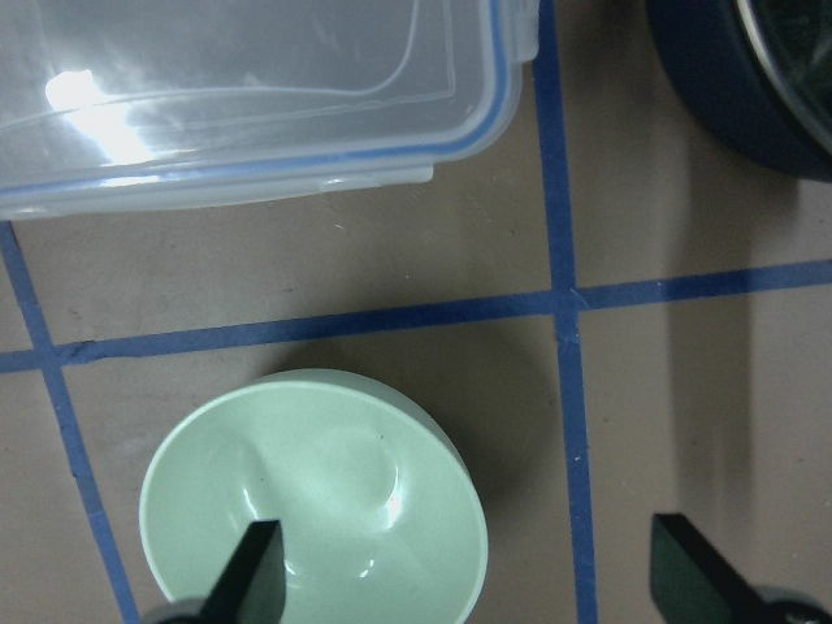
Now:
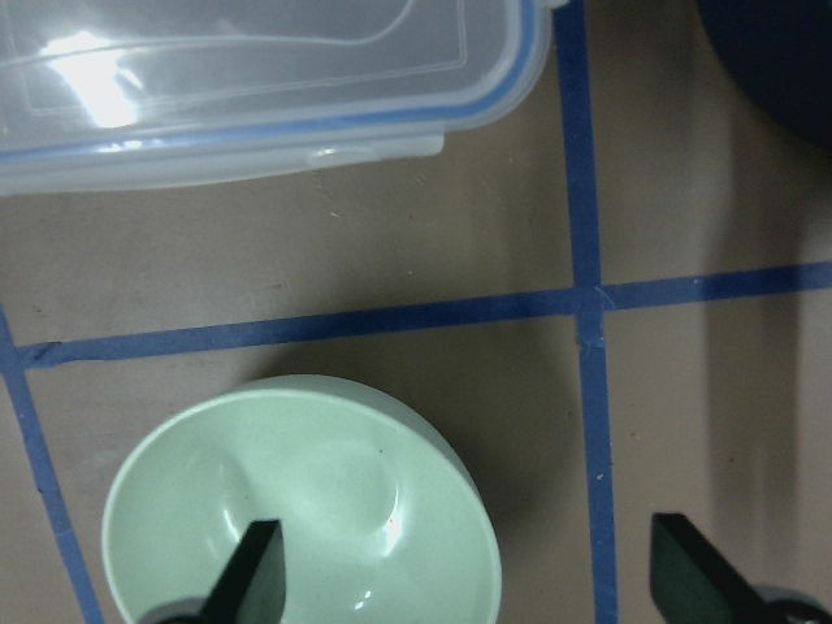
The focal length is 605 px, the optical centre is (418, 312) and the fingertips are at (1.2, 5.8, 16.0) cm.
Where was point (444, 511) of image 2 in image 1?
[439, 491]
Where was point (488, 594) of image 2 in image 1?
[476, 565]
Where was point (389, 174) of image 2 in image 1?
[388, 192]
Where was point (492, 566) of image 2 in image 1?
[480, 540]
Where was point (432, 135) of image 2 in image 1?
[423, 167]
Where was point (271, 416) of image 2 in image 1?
[284, 406]
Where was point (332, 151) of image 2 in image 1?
[339, 180]
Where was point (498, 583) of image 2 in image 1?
[485, 555]
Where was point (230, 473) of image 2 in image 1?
[248, 458]
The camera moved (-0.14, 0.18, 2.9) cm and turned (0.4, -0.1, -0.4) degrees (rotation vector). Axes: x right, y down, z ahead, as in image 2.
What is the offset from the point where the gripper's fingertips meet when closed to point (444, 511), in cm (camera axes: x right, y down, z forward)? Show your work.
In image 1: (439, 491)
Lens distortion: small, but there's too little parallax to triangulate reliably
Depth by eye ≈ 22.6 cm
Right of the camera = (x − centre x) × depth / focal length = (444 − 418) × 22.6 / 605 = 1.0 cm
Down from the camera = (y − centre y) × depth / focal length = (511 − 312) × 22.6 / 605 = 7.4 cm
From the fingertips = (right, down, depth) − fingertips = (1.0, 7.4, 22.6) − (1.2, 5.8, 16.0) = (-0.2, 1.6, 6.6) cm
Would the fingertips close on that exact spot? no
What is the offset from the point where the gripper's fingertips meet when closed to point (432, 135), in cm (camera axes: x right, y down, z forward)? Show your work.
In image 1: (423, 167)
Lens distortion: small
Corrected for the turn = (423, 167) rotated by (-0.4, 0.1, 0.4) degrees = (425, 171)
Disparity in y = 171 − 135 = 36 px
Pixels from centre = 171 − 312 = -141 px
Depth = (focal length × move down − pixels from centre × move ahead) / disparity = (605 × 0.18 − (-141) × 2.9) / 36 = (108.9 − (-408.9)) / 36 = 517.8 / 36 = 14.4 cm
Right of the camera = (x − centre x) × depth / focal length = (432 − 418) × 14.4 / 605 = 0.3 cm
Down from the camera = (y − centre y) × depth / focal length = (135 − 312) × 14.4 / 605 = -4.2 cm
From the fingertips = (right, down, depth) − fingertips = (0.3, -4.2, 14.4) − (1.2, 5.8, 16.0) = (-0.9, -10.0, -1.6) cm
Would the fingertips close on that exact spot? no
